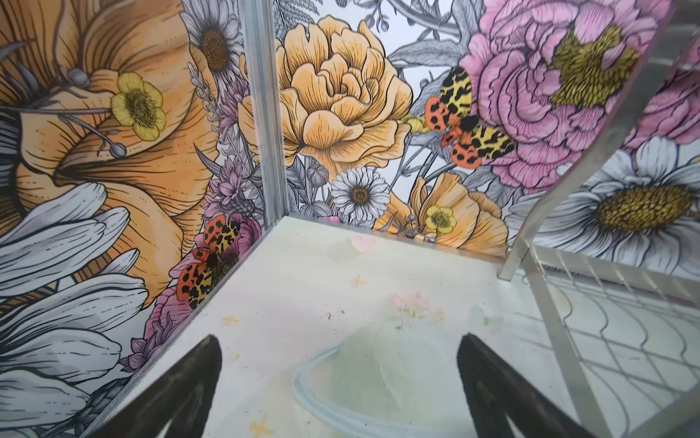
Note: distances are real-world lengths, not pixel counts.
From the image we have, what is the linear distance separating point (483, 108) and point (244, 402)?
0.491 m

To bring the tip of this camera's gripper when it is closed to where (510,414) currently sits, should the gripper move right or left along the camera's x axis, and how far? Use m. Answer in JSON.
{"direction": "right", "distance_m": 0.050}

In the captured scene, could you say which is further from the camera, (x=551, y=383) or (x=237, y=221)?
(x=237, y=221)

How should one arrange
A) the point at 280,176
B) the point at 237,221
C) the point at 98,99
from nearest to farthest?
1. the point at 98,99
2. the point at 237,221
3. the point at 280,176

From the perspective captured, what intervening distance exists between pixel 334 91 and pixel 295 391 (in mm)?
427

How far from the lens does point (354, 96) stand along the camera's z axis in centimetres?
43.7

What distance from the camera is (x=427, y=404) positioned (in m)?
0.269

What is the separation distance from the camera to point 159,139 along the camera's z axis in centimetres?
29.9

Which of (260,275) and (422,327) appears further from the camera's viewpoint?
(260,275)

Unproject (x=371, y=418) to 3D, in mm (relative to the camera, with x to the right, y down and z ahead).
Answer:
(32, 203, 257)

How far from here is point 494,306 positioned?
379 mm

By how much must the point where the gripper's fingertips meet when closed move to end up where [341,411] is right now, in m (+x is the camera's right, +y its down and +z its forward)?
(0.001, 0.148, 0.168)

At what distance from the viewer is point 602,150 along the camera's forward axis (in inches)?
9.96

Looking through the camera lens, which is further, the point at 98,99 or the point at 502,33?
the point at 502,33

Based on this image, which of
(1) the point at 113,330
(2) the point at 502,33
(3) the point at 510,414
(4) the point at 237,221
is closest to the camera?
(3) the point at 510,414

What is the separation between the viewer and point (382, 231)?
551 millimetres

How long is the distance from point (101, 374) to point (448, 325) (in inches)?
17.10

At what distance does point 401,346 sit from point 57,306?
36.9cm

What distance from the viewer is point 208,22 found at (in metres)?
0.336

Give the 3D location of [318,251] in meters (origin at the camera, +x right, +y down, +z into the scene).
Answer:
(-0.044, 0.071, 0.465)

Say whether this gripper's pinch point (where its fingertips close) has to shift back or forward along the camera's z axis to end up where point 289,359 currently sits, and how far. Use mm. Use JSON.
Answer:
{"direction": "forward", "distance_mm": 209}

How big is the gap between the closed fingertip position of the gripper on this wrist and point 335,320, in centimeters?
27.1

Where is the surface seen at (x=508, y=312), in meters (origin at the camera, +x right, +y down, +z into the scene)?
(0.251, 0.143, 0.368)

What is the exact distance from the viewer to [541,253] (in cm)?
40.2

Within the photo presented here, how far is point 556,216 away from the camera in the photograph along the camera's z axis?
42.5 centimetres

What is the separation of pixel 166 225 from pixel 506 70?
518 mm

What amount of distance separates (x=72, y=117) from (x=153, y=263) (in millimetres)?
174
